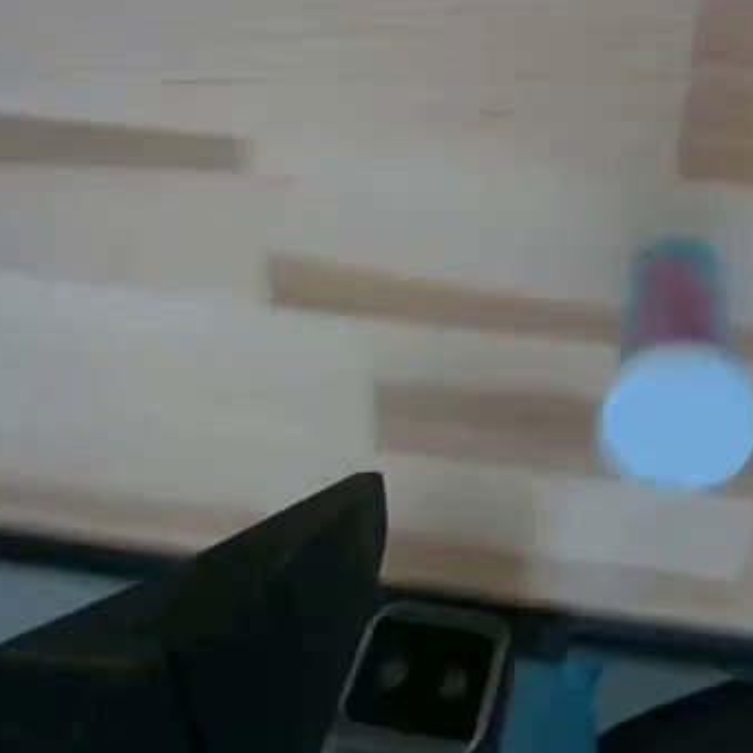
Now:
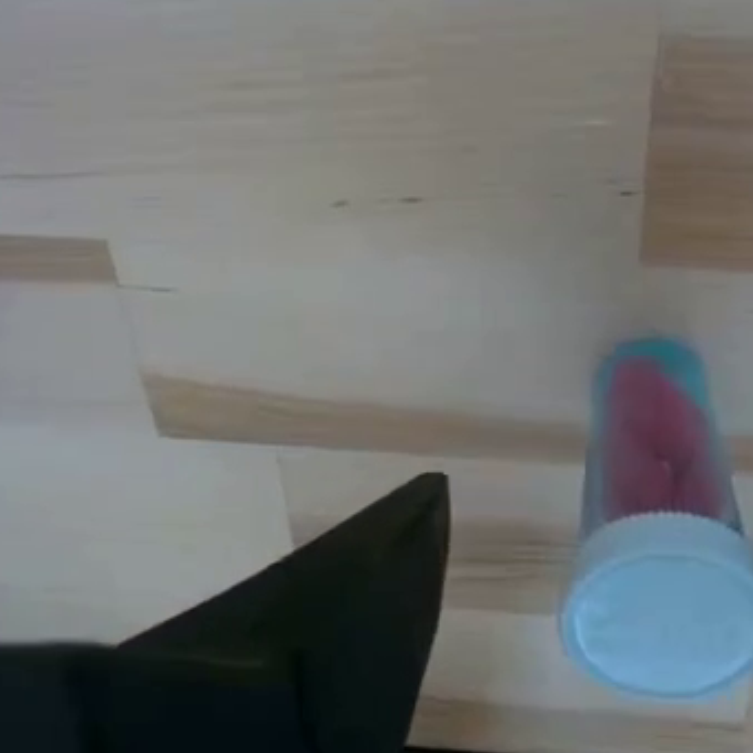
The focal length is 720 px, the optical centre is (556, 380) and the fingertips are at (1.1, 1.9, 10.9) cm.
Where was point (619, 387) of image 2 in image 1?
[649, 276]
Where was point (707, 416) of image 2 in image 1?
[721, 304]
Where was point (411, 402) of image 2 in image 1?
[480, 286]
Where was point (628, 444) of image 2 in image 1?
[653, 323]
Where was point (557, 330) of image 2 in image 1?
[604, 230]
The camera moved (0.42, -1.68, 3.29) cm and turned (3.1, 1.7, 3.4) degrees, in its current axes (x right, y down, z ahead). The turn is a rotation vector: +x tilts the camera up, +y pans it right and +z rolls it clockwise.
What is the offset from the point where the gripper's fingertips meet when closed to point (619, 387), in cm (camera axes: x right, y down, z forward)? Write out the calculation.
In image 1: (649, 276)
Lens distortion: small
Corrected for the turn = (649, 276) rotated by (-3.1, -1.7, -3.4) degrees = (622, 311)
Disparity in y = 311 − 387 = -76 px
Pixels from centre = 311 − 380 = -69 px
Depth = (focal length × move down − pixels from centre × move ahead) ÷ disparity = (720 × (-1.68) − (-69) × 3.29) ÷ (-76) = (-1209.6 − (-227.01)) ÷ (-76) = -982.59 ÷ (-76) = 12.9 cm
Right of the camera = (x − centre x) × depth ÷ focal length = (619 − 556) × 12.9 ÷ 720 = 1.1 cm
Down from the camera = (y − centre y) × depth ÷ focal length = (387 − 380) × 12.9 ÷ 720 = 0.1 cm
From the fingertips = (right, down, depth) − fingertips = (1.1, 0.1, 12.9) − (1.1, 1.9, 10.9) = (0.0, -1.8, 2.0) cm
Is that point where the fingertips would close? no
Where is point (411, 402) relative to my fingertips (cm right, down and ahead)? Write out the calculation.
In image 1: (480, 286)
Lens distortion: small
Corrected for the turn = (480, 286) rotated by (-3.1, -1.7, -3.4) degrees = (455, 330)
Disparity in y = 330 − 402 = -72 px
Pixels from centre = 330 − 380 = -50 px
Depth = (focal length × move down − pixels from centre × move ahead) ÷ disparity = (720 × (-1.68) − (-50) × 3.29) ÷ (-72) = (-1209.6 − (-164.5)) ÷ (-72) = -1045.1 ÷ (-72) = 14.5 cm
Right of the camera = (x − centre x) × depth ÷ focal length = (411 − 556) × 14.5 ÷ 720 = -2.9 cm
Down from the camera = (y − centre y) × depth ÷ focal length = (402 − 380) × 14.5 ÷ 720 = 0.4 cm
From the fingertips = (right, down, depth) − fingertips = (-2.9, 0.4, 14.5) − (1.1, 1.9, 10.9) = (-4.0, -1.5, 3.6) cm
Is that point where the fingertips would close? no
